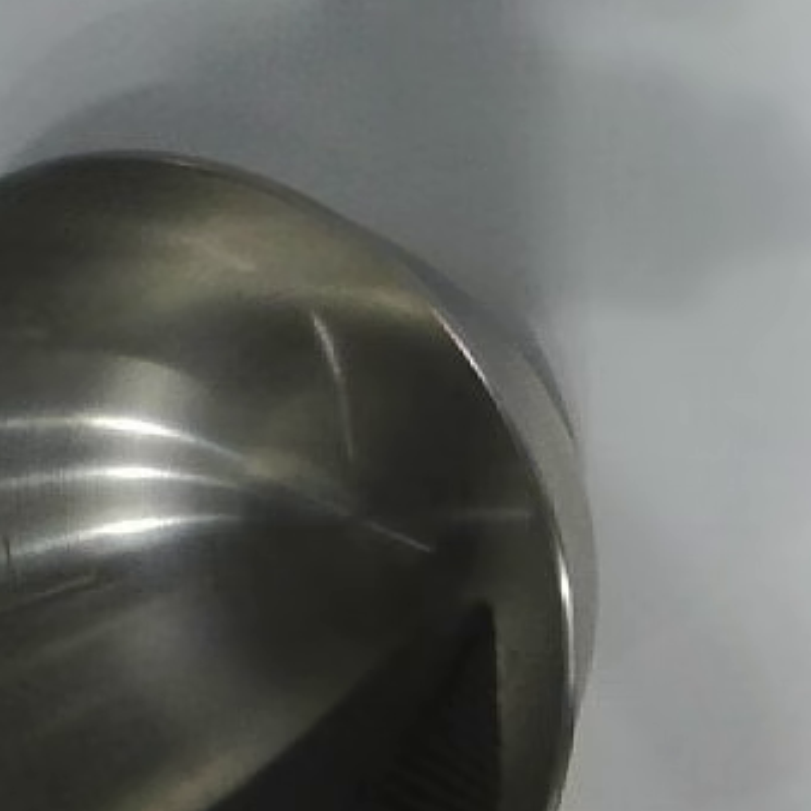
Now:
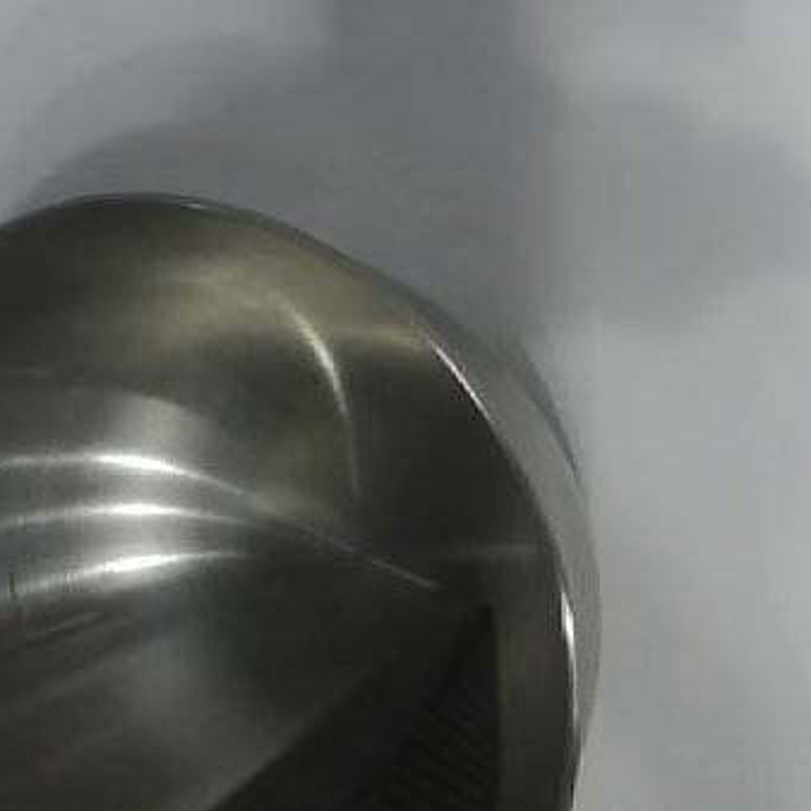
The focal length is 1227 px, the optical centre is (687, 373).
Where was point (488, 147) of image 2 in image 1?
[485, 109]
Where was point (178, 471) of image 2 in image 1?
[172, 434]
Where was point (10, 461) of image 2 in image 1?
[3, 424]
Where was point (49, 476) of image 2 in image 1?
[42, 438]
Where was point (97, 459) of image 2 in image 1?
[90, 422]
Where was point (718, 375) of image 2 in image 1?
[717, 342]
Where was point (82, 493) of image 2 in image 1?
[76, 455]
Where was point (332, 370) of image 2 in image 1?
[326, 335]
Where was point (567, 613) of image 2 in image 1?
[564, 582]
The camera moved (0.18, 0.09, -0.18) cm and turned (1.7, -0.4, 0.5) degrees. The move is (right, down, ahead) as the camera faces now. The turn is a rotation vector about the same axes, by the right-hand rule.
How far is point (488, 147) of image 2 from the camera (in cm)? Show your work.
Same point in image 1: (485, 109)
Lens distortion: small
Without the rotation = (485, 109) rotated by (-1.7, 0.4, -0.5) degrees = (493, 149)
Parallax in x = 493 - 488 = 5 px, too small to triangulate
Depth by eye ~ 33.9 cm
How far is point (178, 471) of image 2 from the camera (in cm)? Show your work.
Same point in image 1: (172, 434)
Lens distortion: small
Without the rotation = (172, 434) rotated by (-1.7, 0.4, -0.5) degrees = (182, 475)
Parallax in x = 182 - 178 = 4 px, too small to triangulate
Depth by eye ~ 34.0 cm
